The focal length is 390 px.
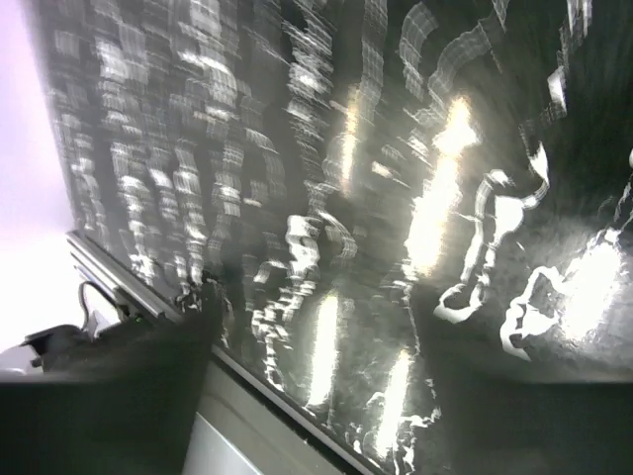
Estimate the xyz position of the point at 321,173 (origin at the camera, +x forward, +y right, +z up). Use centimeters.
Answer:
(27.8, 0.1, 4.9)

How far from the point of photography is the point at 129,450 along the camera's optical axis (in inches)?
2.99

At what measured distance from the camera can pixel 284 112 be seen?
0.283 m

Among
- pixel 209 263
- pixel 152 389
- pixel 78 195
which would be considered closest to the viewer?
pixel 152 389

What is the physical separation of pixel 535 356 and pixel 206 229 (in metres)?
0.365

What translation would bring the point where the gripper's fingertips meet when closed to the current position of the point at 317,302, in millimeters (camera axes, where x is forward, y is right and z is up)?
(174, 0, -31)

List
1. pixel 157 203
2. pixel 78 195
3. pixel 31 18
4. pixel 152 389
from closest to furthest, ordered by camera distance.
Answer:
1. pixel 152 389
2. pixel 157 203
3. pixel 31 18
4. pixel 78 195

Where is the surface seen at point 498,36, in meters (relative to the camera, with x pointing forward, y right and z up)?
(0.181, 0.084, 0.097)

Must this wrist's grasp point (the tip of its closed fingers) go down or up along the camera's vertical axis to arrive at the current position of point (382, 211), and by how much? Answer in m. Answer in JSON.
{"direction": "up", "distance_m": 0.039}

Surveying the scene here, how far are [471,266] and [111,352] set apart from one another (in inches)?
7.66

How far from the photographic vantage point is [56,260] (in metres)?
0.742

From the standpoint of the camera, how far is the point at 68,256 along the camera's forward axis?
2.482ft

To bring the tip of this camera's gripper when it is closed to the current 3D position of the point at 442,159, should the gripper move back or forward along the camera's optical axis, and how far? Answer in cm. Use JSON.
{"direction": "forward", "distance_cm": 6.8}

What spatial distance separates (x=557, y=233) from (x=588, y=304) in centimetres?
3.9

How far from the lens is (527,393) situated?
0.215 ft

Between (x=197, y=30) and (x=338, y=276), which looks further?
(x=197, y=30)

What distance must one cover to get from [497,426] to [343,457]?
335mm

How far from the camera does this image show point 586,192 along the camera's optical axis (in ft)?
0.580

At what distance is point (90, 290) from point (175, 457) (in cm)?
74.0

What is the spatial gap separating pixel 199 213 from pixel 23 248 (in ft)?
1.649

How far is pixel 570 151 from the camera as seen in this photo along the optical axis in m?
0.176

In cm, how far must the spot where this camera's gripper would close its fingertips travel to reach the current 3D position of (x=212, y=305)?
3.9

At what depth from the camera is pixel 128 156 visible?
0.471m

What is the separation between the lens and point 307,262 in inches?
12.46

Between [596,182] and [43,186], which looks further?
[43,186]

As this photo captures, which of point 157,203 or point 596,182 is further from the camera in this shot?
point 157,203

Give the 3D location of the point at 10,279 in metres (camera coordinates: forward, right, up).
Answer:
(0.695, -0.563, -0.069)
